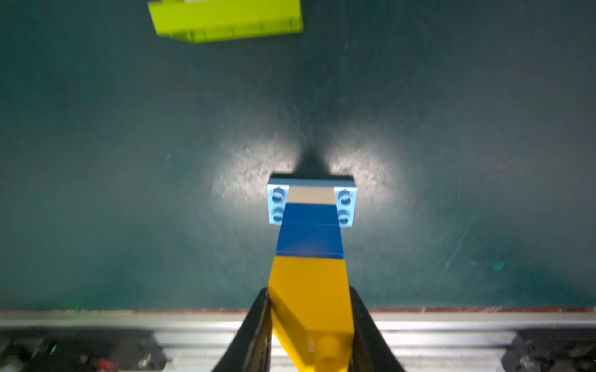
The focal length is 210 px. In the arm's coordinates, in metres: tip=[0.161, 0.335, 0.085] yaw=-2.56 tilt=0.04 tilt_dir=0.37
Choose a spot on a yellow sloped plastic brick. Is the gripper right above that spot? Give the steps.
Yellow sloped plastic brick: at (309, 290)
Spot straight below the gripper: (303, 302)
Offset right in the picture ≈ 0.002 m
Offset up in the picture ≈ 0.013 m
Picture right, in the arm's axes = (cos(yaw), sin(yaw)) = (cos(-2.56), sin(-2.56)) = (-0.836, -0.549)
Picture up, in the arm's axes = (-sin(yaw), cos(yaw)) = (0.549, -0.836)
Move = offset right * picture right + offset up * picture up = 0.002 * (-0.836, -0.549) + 0.013 * (0.549, -0.836) = (0.005, -0.012) m
New position = tip + move = (0.161, 0.335) + (0.005, -0.012) = (0.166, 0.323) m
Distance to move = sqrt(0.005^2 + (-0.012)^2) = 0.013 m
Lined up (within 0.02 m)? 0.013 < 0.02, so yes
